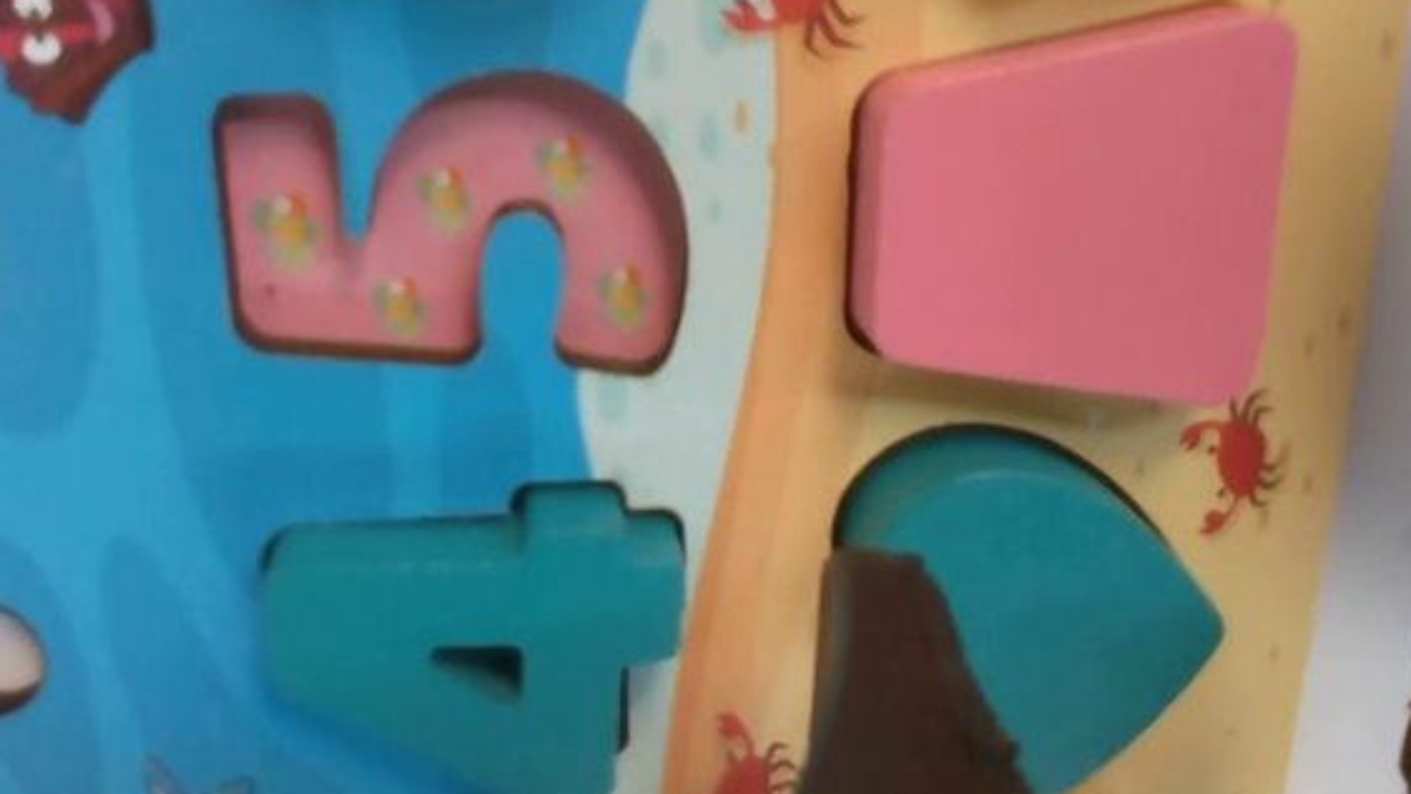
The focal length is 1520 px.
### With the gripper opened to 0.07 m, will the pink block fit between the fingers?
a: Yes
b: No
a

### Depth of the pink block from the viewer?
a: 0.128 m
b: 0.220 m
a

